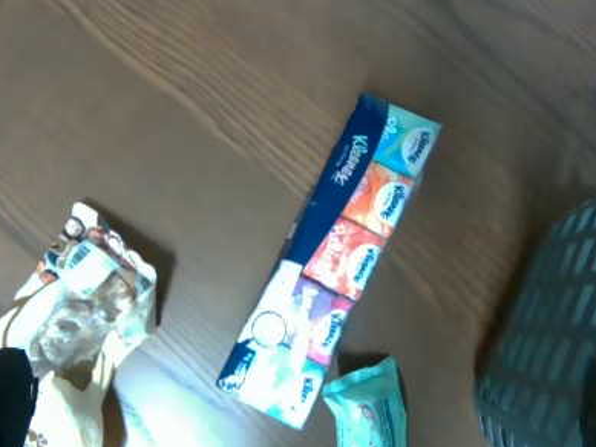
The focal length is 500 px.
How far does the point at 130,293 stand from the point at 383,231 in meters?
0.210

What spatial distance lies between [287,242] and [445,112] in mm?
203

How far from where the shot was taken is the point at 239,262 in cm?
45.0

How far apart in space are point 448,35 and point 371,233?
9.10 inches

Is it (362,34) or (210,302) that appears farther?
(362,34)

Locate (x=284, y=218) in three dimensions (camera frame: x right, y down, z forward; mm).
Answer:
(-14, -5, 458)

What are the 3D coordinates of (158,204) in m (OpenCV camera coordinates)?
(-0.129, -0.018, 0.451)

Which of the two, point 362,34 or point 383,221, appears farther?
point 362,34

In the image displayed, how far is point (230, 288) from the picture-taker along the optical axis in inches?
17.57

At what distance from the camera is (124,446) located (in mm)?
424

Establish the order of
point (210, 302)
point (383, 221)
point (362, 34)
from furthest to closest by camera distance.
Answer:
1. point (362, 34)
2. point (210, 302)
3. point (383, 221)

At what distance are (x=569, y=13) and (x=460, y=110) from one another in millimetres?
156

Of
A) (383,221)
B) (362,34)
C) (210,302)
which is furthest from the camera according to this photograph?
(362,34)

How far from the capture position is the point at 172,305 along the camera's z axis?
1.447 feet

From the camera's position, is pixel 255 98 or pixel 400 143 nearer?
pixel 400 143

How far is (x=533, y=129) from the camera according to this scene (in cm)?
48.6

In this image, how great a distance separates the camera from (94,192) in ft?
1.471

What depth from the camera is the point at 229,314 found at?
0.444 metres

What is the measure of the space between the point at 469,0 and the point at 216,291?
0.378 metres

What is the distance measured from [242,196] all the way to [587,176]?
323 mm

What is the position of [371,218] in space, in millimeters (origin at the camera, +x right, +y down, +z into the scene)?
(57, -5, 403)

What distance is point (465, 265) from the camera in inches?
18.27

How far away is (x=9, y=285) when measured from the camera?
432mm
